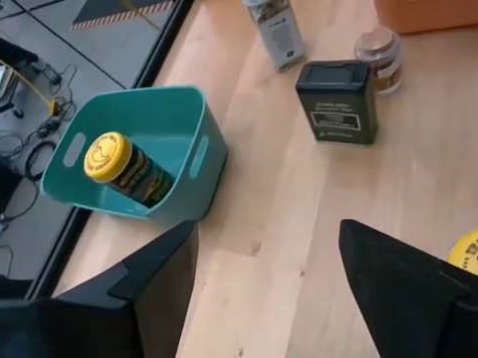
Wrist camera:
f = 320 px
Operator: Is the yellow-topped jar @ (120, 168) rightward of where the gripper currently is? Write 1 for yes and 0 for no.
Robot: 0
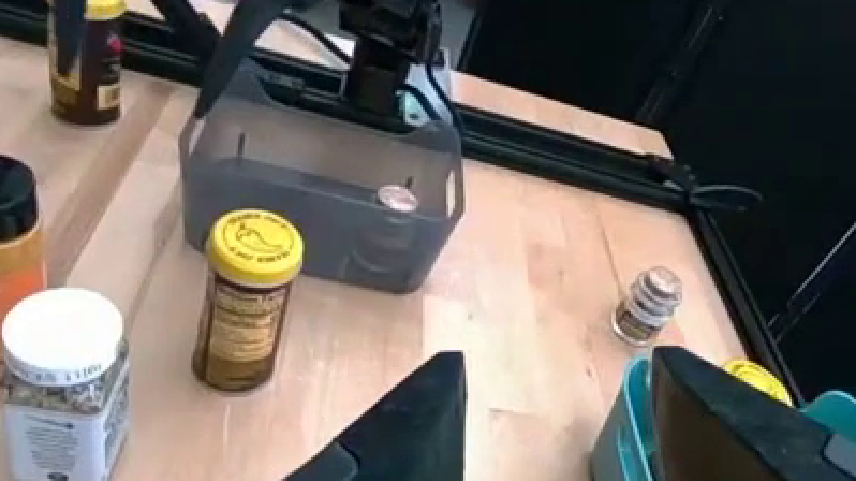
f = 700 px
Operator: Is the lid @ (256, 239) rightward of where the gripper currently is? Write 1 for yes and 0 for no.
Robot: 0
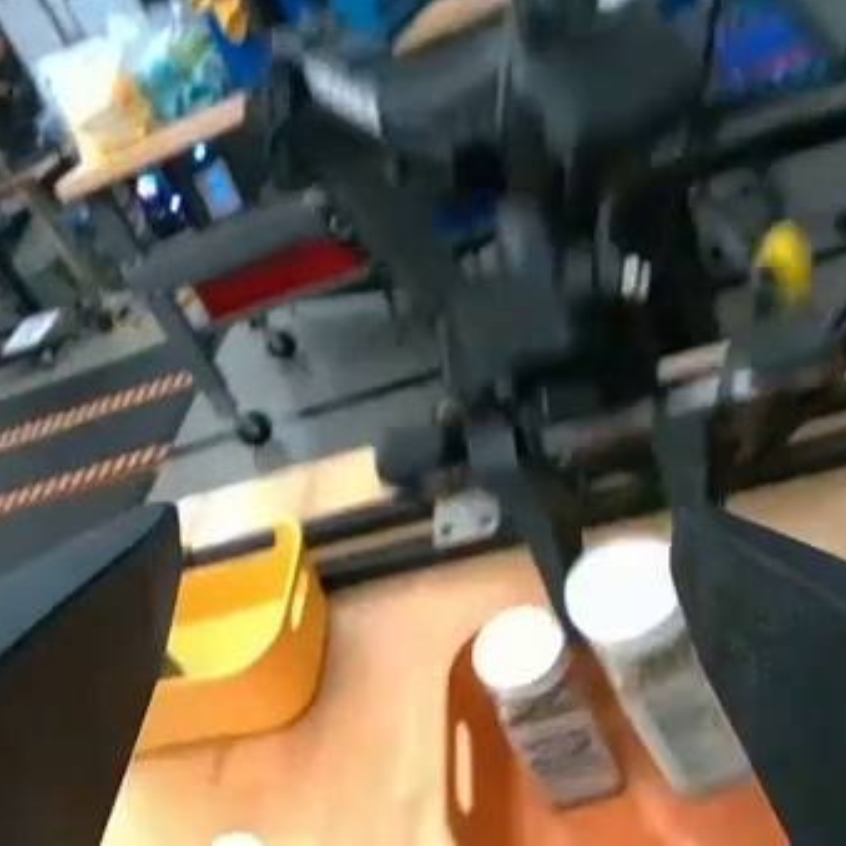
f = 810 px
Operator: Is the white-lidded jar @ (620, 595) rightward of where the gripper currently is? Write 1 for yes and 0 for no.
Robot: 1
